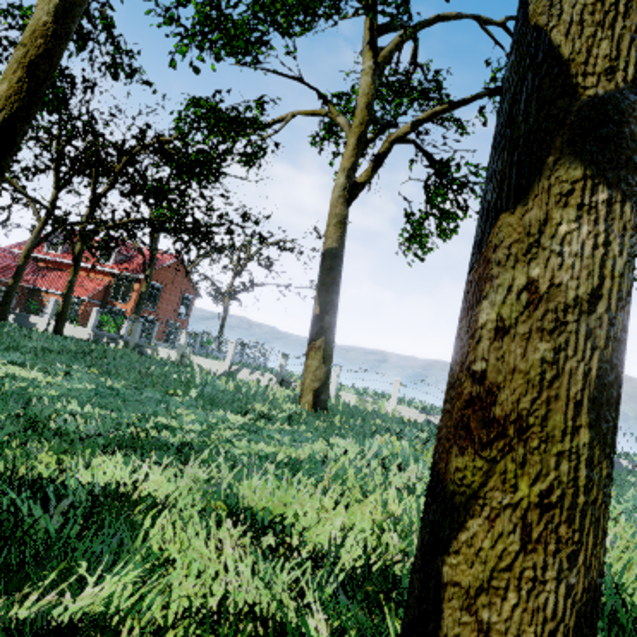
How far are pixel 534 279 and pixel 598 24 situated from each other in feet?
4.46

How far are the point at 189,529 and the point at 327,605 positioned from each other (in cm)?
152

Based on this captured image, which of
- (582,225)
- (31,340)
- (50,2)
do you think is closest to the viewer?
(582,225)

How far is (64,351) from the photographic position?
23.9m

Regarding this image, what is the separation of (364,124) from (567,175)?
21.5 m

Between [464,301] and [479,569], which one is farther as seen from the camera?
[464,301]

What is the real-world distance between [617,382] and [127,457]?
25.3 ft

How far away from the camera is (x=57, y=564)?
4.54 m

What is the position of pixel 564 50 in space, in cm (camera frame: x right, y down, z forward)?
(129, -141, 267)

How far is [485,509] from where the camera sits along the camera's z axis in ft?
8.91

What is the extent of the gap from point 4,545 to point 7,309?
119 feet

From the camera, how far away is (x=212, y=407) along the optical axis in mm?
18364

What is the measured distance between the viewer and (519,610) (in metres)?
2.63

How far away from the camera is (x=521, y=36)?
2.98m

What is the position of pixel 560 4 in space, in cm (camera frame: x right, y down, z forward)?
(130, -168, 270)

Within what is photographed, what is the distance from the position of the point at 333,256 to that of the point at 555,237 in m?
19.8

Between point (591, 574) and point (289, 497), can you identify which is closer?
point (591, 574)

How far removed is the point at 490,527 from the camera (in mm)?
2688

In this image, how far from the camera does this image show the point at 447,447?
118 inches

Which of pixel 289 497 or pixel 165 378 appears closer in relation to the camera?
pixel 289 497

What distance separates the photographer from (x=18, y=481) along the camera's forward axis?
6149mm

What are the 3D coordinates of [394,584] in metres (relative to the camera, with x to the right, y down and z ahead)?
(0.74, 2.49, 5.44)

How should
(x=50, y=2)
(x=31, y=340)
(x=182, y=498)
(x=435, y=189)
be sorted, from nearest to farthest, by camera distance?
(x=182, y=498) < (x=50, y=2) < (x=31, y=340) < (x=435, y=189)
